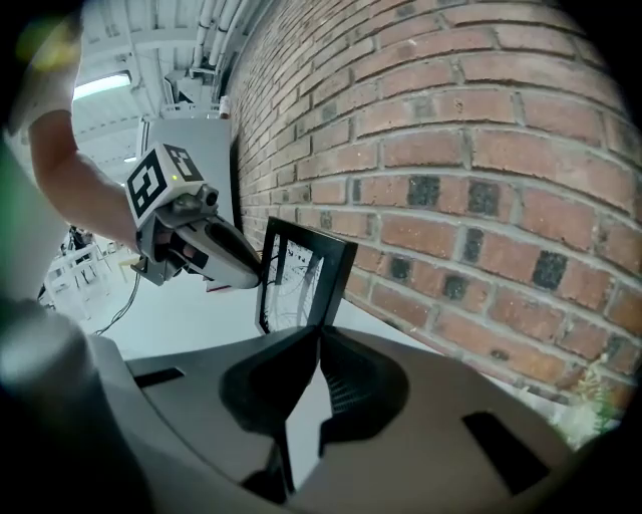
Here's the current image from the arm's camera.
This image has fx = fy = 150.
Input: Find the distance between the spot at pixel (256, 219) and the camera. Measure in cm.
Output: 71.1cm
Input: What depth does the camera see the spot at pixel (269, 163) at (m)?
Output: 0.492m
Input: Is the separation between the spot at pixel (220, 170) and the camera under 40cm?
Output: No
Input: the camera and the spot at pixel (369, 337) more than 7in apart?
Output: No
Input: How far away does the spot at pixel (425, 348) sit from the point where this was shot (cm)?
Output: 19.6cm
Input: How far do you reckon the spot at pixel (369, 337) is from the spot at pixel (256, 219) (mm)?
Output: 754mm
